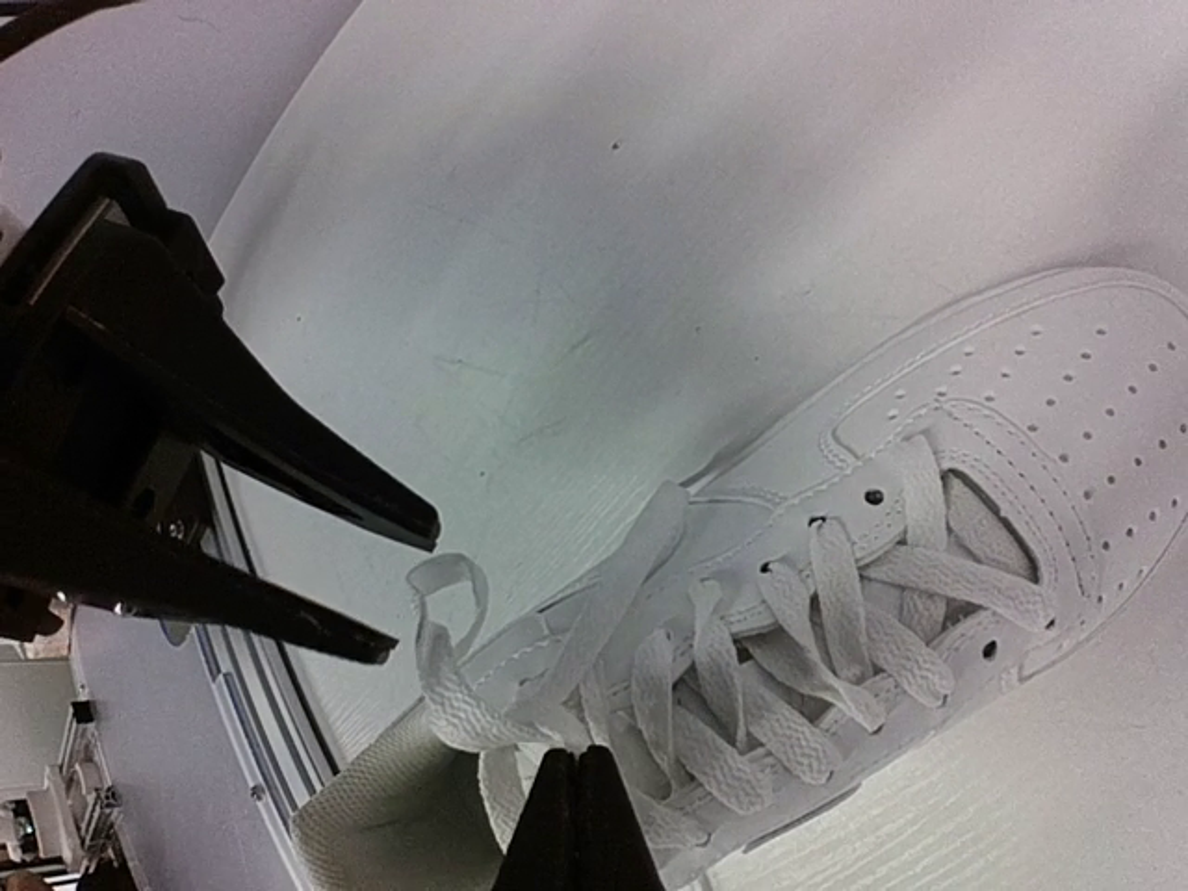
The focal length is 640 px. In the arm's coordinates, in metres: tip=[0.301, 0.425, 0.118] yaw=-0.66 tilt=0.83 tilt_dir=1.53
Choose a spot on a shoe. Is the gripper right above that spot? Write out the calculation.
Shoe: pixel (877, 567)
Where the gripper would land: (640, 743)
Offset right in the image ≈ 0.039 m
Offset up in the image ≈ 0.031 m
Image right, in the arm's axes = (cos(yaw), sin(yaw)) = (cos(-0.66), sin(-0.66)) = (0.790, -0.613)
Image up, in the arm's axes = (-sin(yaw), cos(yaw)) = (0.613, 0.790)
Move = offset right × image right + offset up × image up = 0.039 × (0.790, -0.613) + 0.031 × (0.613, 0.790) = (0.050, 0.001) m
New position = tip + move = (0.301, 0.425) + (0.050, 0.001) = (0.351, 0.426) m
Distance to move = √(0.050² + 0.001²) = 0.050 m
Lined up (within 0.02 m)? 0.050 ≥ 0.02, so no
